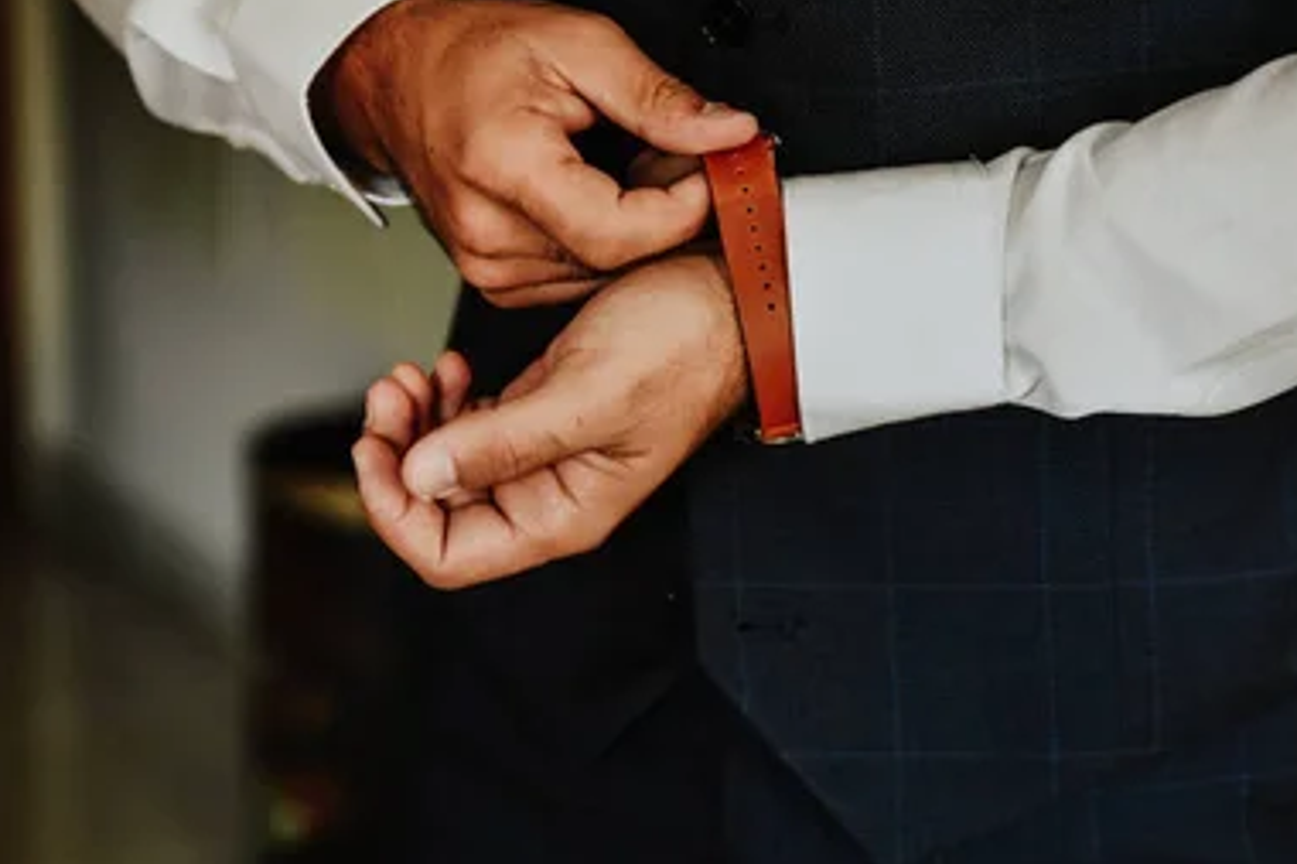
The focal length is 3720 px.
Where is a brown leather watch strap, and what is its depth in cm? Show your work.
Pixel: (759, 278)
Edge pixels: (738, 148), (783, 442)
Span in pixels = √((783 - 738)² + (442 - 148)²) = 297 px
Actual span ≈ 7.3 cm
Distance = focal length × actual span / span in pixels = 3720 × 7.3 / 297 = 91.4 cm
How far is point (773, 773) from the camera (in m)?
1.006
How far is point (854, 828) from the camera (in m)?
0.989
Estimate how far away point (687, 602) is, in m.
1.027
